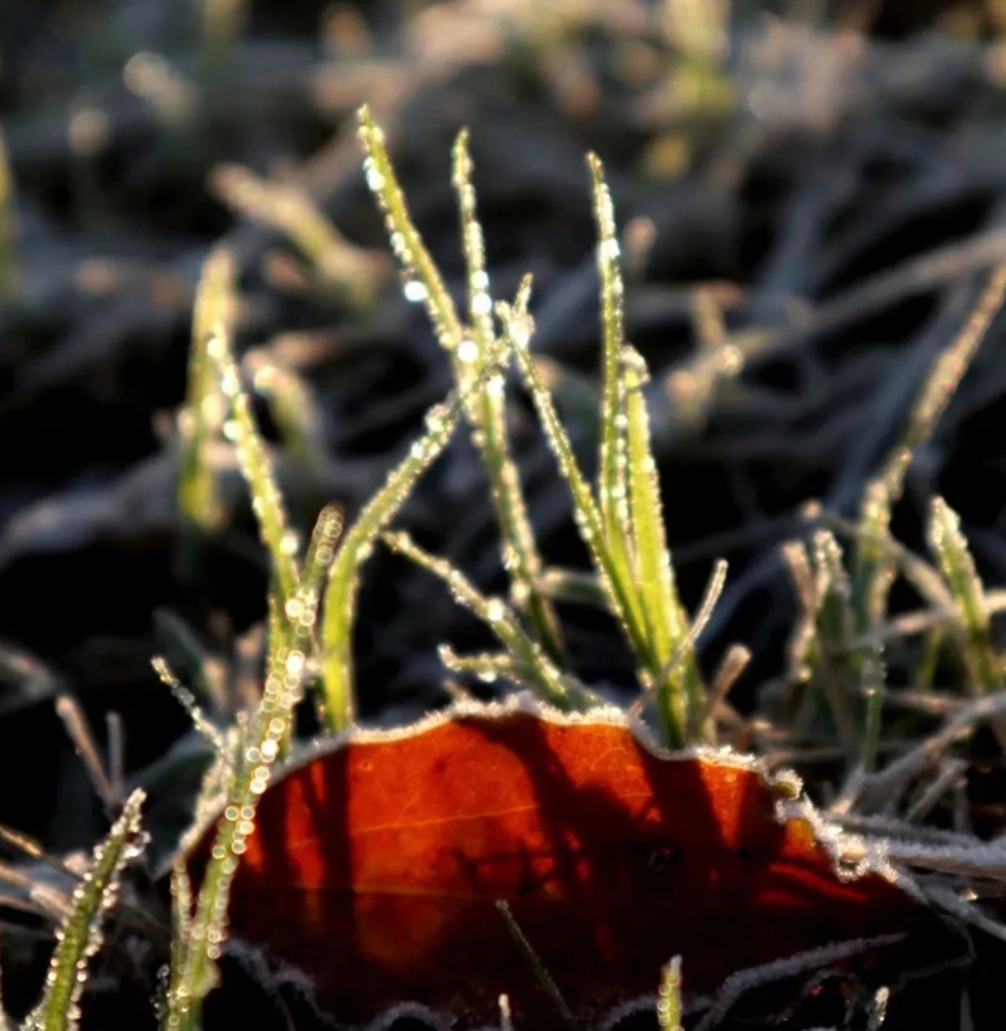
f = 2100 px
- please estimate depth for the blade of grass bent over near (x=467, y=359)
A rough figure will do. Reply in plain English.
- The estimated depth of the blade of grass bent over near (x=467, y=359) from the camera is 18 cm.
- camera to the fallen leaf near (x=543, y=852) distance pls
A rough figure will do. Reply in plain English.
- In camera coordinates, the fallen leaf near (x=543, y=852) has a depth of 16 cm.
